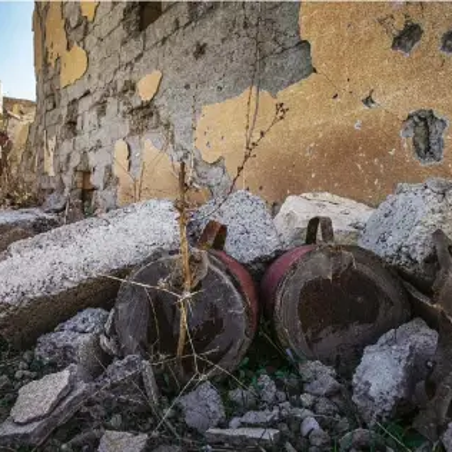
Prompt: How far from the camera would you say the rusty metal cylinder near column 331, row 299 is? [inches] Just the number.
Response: 38.8

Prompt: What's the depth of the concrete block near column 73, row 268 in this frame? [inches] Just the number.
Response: 43.8

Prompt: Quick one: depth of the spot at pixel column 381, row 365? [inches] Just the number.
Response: 35.1

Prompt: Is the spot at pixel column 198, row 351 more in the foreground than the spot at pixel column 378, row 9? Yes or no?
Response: Yes.

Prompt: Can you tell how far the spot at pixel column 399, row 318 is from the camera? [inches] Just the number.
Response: 39.3

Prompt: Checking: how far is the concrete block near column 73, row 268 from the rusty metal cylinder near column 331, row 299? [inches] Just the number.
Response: 21.2

